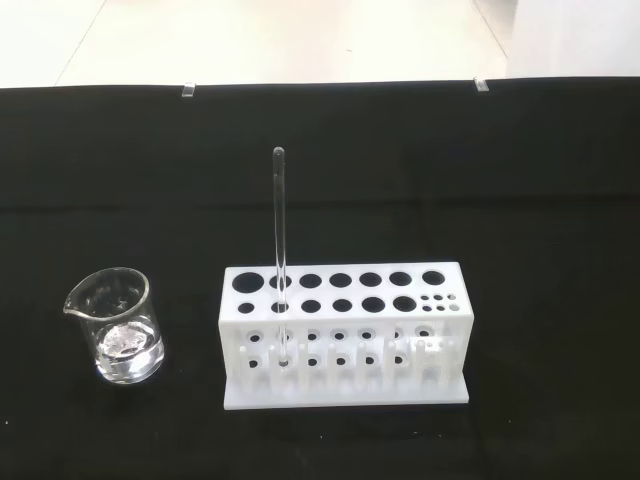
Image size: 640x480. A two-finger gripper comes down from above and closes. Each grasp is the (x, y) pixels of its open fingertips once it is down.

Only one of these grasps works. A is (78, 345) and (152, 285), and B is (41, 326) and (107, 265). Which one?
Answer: A

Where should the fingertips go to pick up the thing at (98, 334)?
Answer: [[61, 331], [160, 298]]

